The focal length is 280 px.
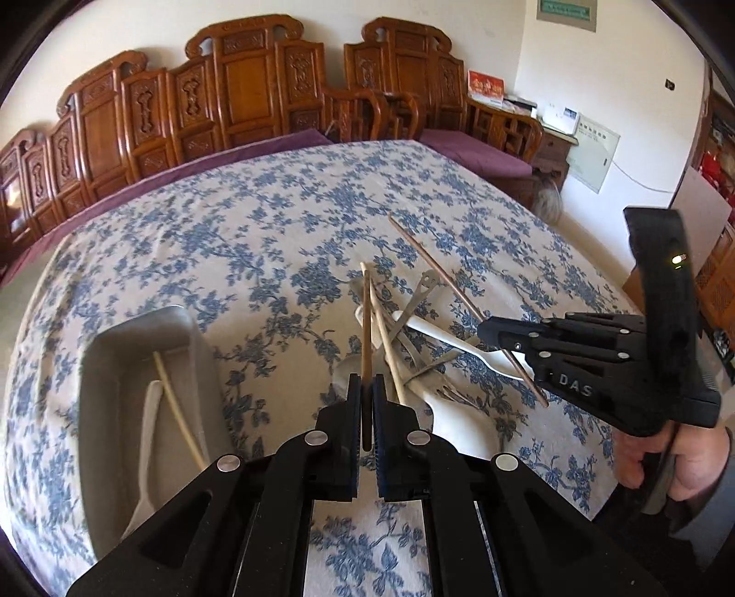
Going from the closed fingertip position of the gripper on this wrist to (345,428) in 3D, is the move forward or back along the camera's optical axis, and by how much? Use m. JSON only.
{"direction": "back", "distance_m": 0.045}

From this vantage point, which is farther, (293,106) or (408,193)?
(293,106)

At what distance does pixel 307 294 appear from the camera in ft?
0.900

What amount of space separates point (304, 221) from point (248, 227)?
8.0 cm

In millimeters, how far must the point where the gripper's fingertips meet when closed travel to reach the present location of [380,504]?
98

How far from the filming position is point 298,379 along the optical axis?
0.710 feet

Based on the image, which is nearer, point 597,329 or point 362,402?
point 362,402

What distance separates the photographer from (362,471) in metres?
0.172

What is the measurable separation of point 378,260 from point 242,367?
0.186 meters

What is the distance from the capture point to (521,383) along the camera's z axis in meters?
0.221

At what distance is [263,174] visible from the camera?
1.559ft

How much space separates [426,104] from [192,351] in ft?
5.077

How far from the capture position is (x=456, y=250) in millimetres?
336

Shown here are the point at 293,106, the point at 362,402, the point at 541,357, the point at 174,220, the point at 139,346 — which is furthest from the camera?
the point at 293,106

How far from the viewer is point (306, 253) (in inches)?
12.48

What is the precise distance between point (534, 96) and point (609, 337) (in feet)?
6.540

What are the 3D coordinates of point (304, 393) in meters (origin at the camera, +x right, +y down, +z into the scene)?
(-0.048, 0.062, 0.209)

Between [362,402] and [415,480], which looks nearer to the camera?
[415,480]

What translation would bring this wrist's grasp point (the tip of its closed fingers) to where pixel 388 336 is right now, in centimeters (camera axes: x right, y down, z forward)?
(1.8, -1.4, 10.6)

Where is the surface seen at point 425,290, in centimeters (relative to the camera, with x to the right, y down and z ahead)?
(6.0, -2.2, 28.4)

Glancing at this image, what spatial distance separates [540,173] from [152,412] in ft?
5.811

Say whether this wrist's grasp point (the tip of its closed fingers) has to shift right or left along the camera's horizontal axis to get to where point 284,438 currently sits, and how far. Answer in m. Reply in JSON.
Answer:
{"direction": "left", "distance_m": 0.059}

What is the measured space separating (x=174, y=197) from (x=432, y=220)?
483mm

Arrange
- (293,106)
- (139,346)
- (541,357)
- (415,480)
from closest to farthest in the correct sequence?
(415,480) < (541,357) < (139,346) < (293,106)

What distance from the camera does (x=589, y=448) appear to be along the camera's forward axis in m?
0.174

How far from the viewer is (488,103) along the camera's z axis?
3.986ft

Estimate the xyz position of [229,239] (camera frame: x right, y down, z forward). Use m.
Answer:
(-0.180, -0.096, 0.331)
